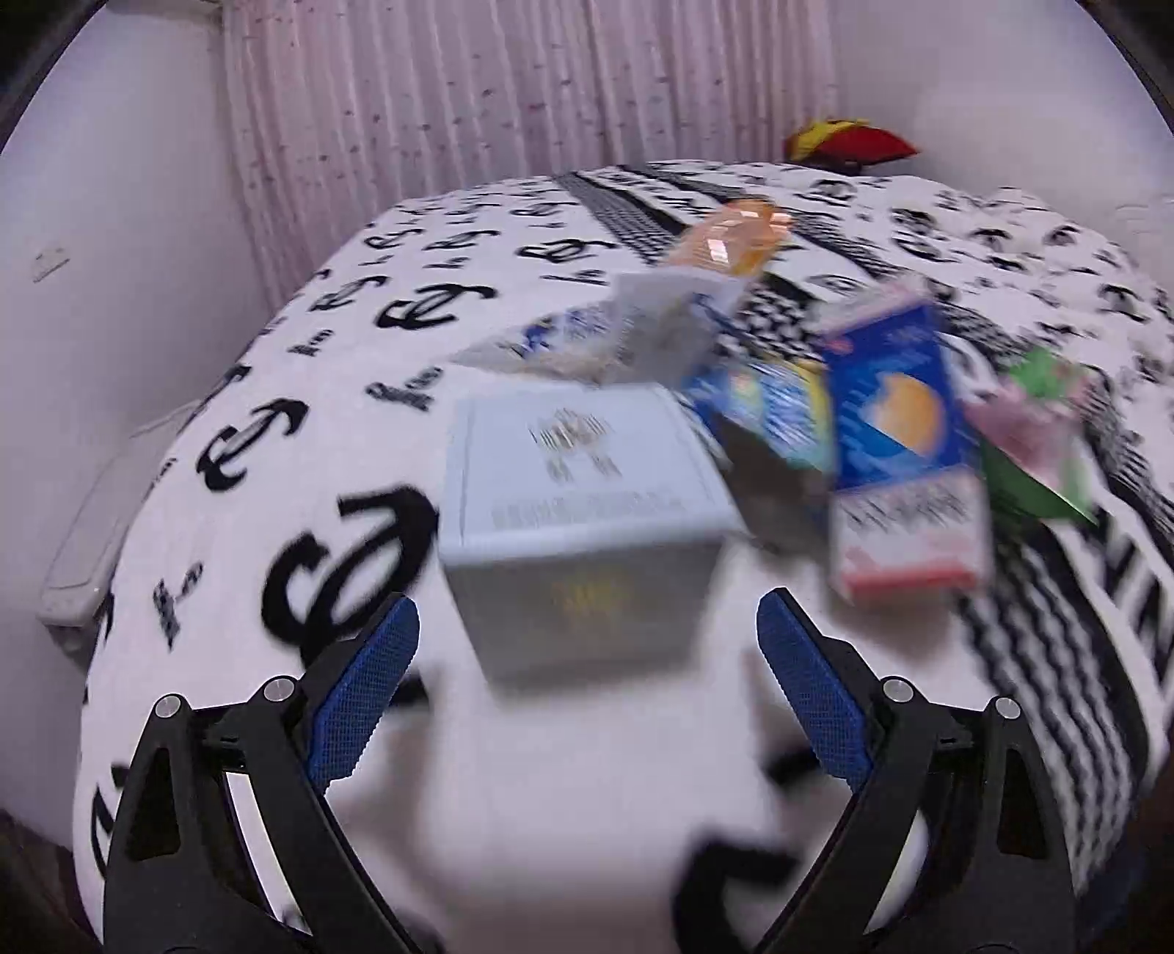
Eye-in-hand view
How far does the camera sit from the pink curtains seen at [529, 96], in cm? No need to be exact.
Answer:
143 cm from the camera.
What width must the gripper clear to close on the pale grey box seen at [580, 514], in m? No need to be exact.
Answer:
It measures about 0.06 m.
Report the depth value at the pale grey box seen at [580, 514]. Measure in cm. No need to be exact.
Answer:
Estimated at 9 cm.
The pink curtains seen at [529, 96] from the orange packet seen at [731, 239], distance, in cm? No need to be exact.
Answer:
~202 cm
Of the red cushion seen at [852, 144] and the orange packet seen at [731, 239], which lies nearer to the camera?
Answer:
Should be the orange packet.
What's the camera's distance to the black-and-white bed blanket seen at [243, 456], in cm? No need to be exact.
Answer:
About 24 cm from the camera.
